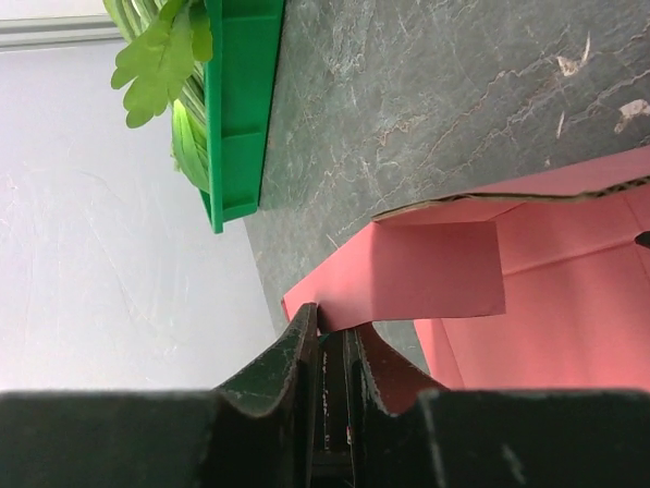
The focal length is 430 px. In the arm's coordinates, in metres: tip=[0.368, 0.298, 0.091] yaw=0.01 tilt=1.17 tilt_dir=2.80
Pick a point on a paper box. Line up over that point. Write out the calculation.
Paper box: at (525, 280)
Where the gripper would land: (498, 263)
Gap right in the image: about 0.015 m
Gap up in the image: about 0.002 m
Image right, in the arm's axes = (cos(yaw), sin(yaw)) = (cos(0.01), sin(0.01)) = (1.000, 0.010)
Image up, in the arm's axes = (-sin(yaw), cos(yaw)) = (-0.010, 1.000)
Move = gap right * image right + gap up * image up = 0.015 * (1.000, 0.010) + 0.002 * (-0.010, 1.000) = (0.015, 0.002) m
Goal = tip + move = (0.368, 0.298) + (0.015, 0.002) = (0.383, 0.300) m
Distance to move = sqrt(0.015^2 + 0.002^2) = 0.015 m
Lined up already (within 0.02 m)? 0.015 < 0.02, so yes
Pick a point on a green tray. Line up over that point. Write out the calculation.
Green tray: at (246, 26)
Where the gripper would land: (498, 263)
Gap right in the image: about -0.228 m
Gap up in the image: about 0.078 m
Image right, in the arm's axes = (cos(yaw), sin(yaw)) = (cos(0.01), sin(0.01)) = (1.000, 0.010)
Image up, in the arm's axes = (-sin(yaw), cos(yaw)) = (-0.010, 1.000)
Move = gap right * image right + gap up * image up = -0.228 * (1.000, 0.010) + 0.078 * (-0.010, 1.000) = (-0.229, 0.076) m
Goal = tip + move = (0.368, 0.298) + (-0.229, 0.076) = (0.139, 0.374) m
Distance to move = sqrt((-0.229)^2 + 0.076^2) = 0.241 m
Lined up already (within 0.02 m)? 0.241 >= 0.02, so no
